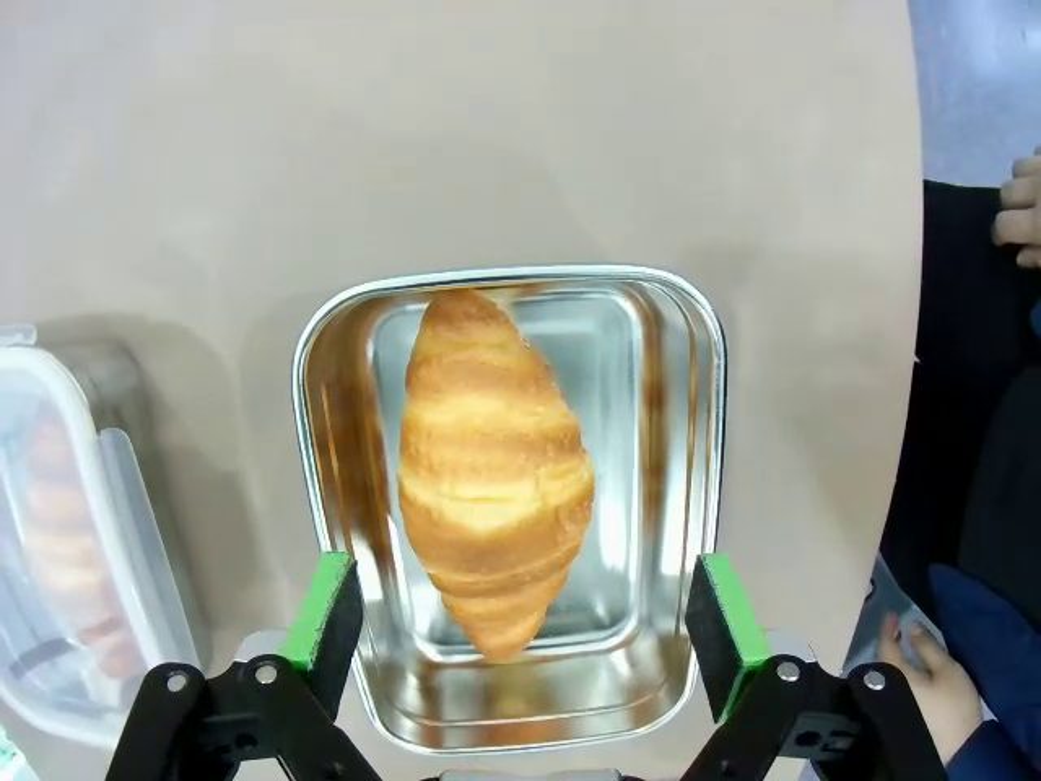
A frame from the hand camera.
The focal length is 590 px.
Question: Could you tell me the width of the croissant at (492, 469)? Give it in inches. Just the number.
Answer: 2.6

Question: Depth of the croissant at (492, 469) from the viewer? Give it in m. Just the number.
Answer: 0.182

